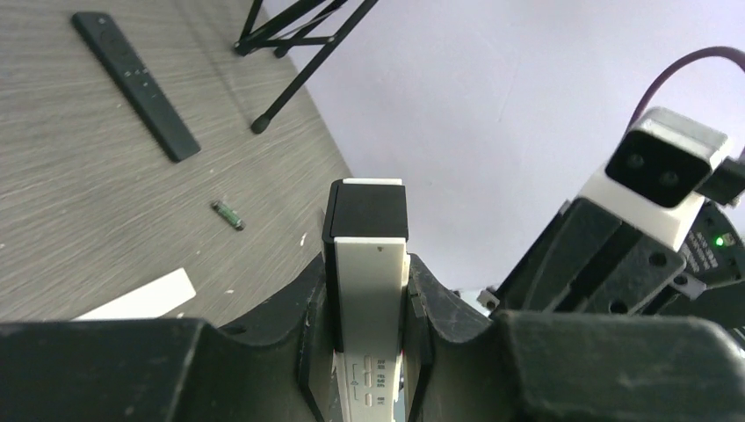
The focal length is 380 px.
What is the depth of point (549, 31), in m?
0.660
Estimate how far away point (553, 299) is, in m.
0.198
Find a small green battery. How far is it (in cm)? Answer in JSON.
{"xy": [223, 210], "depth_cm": 41.5}
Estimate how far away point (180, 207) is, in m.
0.369
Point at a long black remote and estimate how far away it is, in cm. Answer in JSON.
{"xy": [94, 24], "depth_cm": 34.3}
